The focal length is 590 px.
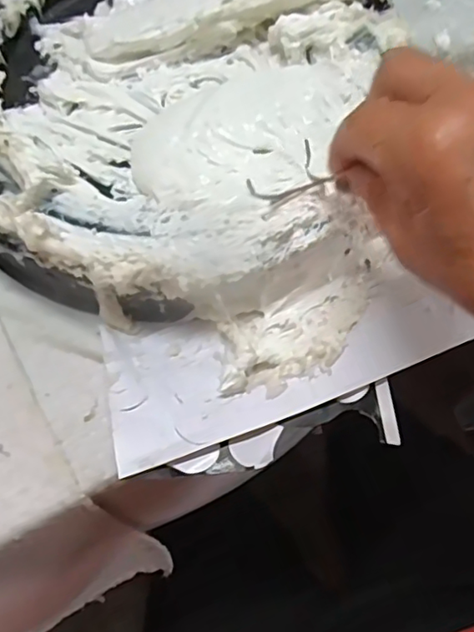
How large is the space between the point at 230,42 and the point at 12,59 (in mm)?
133

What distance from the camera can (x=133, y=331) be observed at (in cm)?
32.0

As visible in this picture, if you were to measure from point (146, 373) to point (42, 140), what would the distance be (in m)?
0.148

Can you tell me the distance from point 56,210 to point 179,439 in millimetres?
131

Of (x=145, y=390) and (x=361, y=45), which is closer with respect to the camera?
(x=145, y=390)

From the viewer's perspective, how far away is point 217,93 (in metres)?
0.336

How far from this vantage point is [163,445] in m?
0.277

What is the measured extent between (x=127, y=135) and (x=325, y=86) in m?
0.114

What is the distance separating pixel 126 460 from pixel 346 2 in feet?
0.961

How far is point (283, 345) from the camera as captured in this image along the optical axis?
31.2 centimetres

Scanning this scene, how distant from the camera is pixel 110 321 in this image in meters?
0.319

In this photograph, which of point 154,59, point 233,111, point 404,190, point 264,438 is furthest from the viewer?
point 154,59

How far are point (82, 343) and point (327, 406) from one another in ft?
0.436

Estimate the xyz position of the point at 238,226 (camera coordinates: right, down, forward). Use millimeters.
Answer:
(1, -44, 300)

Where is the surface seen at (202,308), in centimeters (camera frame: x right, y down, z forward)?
(-1.8, -0.3, 31.2)

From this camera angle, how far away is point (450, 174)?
0.650ft

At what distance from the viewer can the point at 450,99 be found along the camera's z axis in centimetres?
20.8

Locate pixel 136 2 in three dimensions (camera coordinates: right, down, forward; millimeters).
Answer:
(-60, -189, 376)

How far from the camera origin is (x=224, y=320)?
0.312 metres

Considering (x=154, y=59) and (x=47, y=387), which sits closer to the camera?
(x=47, y=387)

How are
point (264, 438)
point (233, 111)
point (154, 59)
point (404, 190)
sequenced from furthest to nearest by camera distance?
point (154, 59), point (233, 111), point (264, 438), point (404, 190)

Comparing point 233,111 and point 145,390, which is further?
point 233,111

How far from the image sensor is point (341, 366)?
0.306 meters
